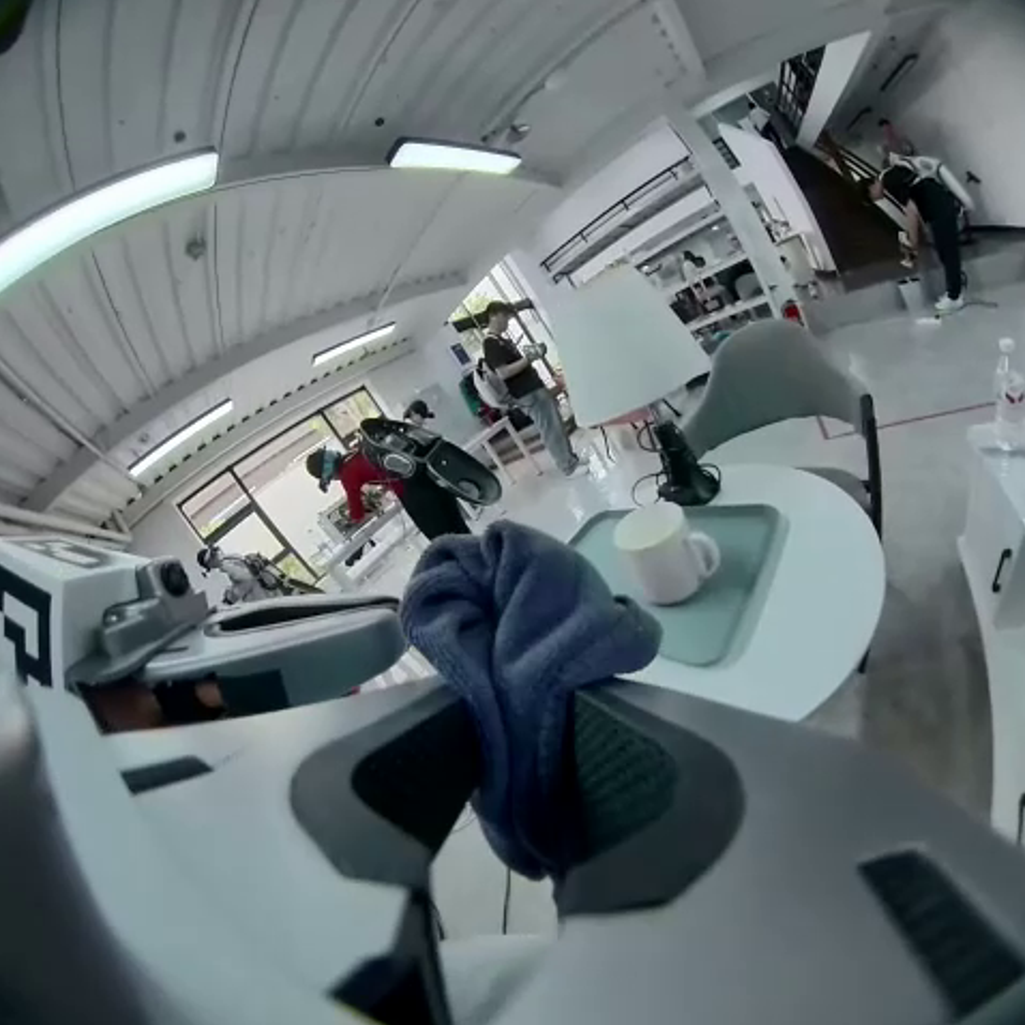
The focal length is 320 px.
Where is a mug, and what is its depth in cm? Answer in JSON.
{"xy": [670, 558], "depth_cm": 31.4}
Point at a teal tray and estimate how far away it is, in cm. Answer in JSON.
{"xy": [708, 627], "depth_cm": 28.8}
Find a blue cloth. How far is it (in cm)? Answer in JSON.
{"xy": [517, 622], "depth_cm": 9.5}
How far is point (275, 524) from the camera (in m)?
3.773
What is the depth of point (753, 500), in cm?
38.8
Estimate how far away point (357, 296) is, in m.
2.936
